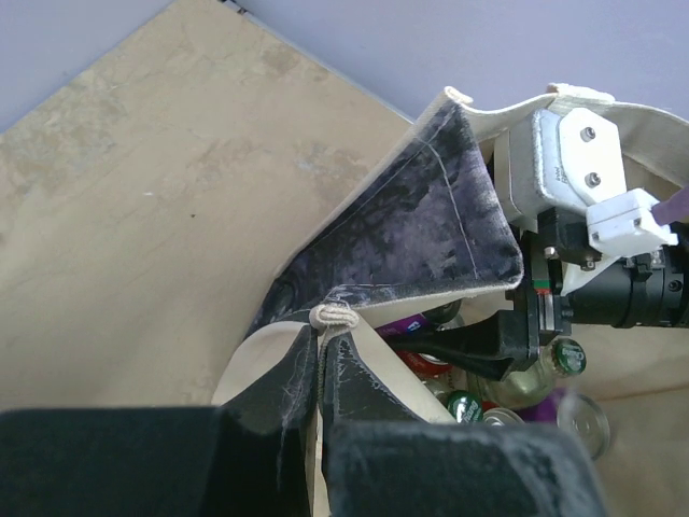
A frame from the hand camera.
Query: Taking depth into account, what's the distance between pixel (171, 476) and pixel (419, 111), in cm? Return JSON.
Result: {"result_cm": 64.1}
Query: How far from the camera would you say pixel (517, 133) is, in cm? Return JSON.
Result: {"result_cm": 16.7}
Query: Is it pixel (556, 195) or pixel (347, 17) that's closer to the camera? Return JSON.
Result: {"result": "pixel (556, 195)"}
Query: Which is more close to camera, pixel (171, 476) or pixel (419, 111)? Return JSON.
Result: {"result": "pixel (171, 476)"}
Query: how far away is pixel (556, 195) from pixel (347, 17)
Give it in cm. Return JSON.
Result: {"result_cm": 51.4}
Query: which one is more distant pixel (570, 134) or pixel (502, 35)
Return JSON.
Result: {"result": "pixel (502, 35)"}
